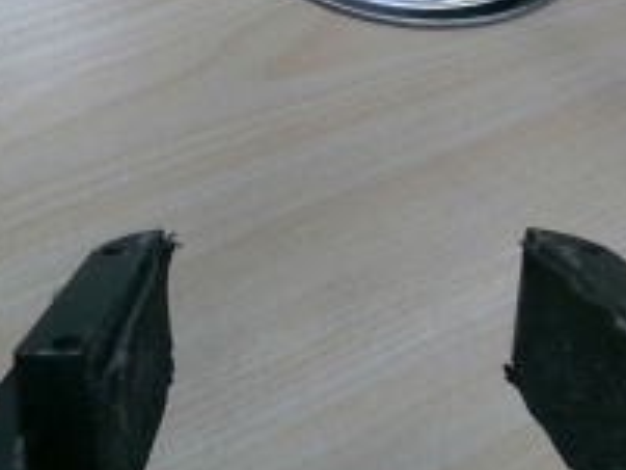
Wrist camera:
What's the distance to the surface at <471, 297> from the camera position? 0.187 m
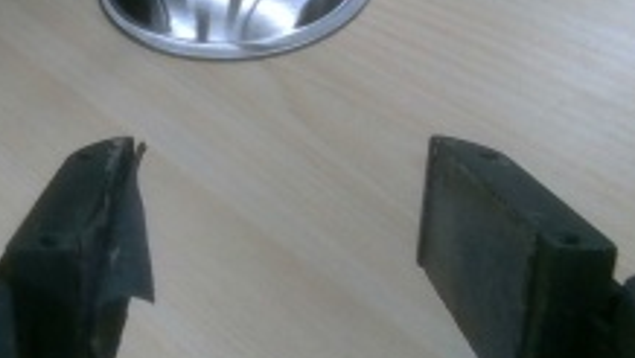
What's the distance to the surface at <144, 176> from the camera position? 0.250 m
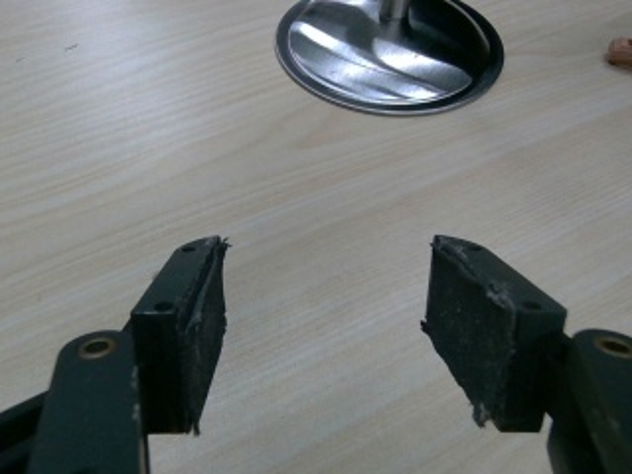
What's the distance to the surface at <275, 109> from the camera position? 0.247 m
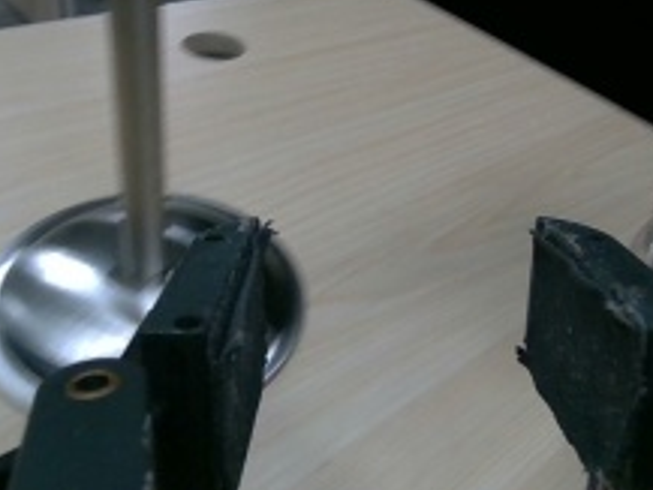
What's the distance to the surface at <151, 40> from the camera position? 0.226 m
